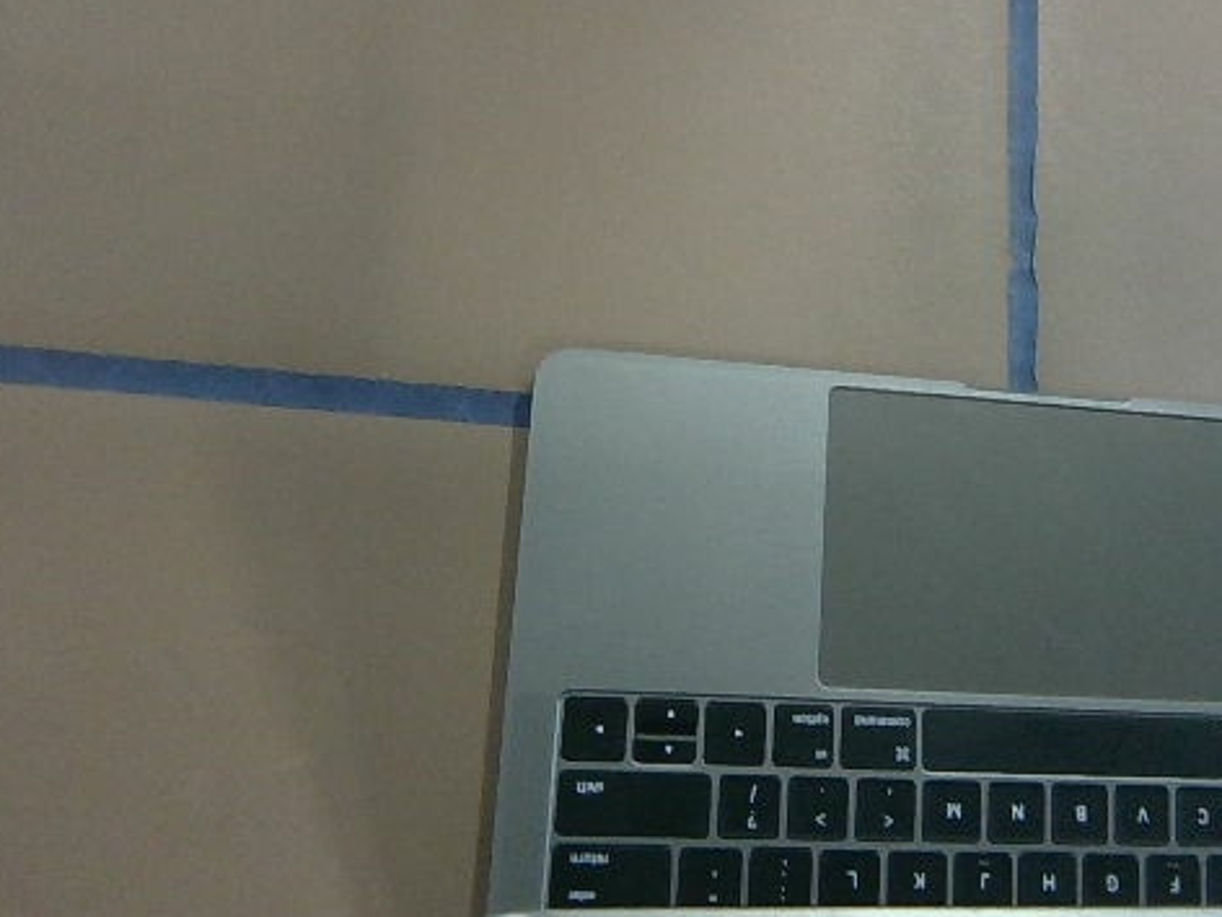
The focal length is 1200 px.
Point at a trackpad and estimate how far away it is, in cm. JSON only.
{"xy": [1042, 542], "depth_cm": 35.7}
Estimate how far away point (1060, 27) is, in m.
0.401
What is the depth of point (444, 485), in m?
0.335
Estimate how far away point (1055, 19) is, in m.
0.401
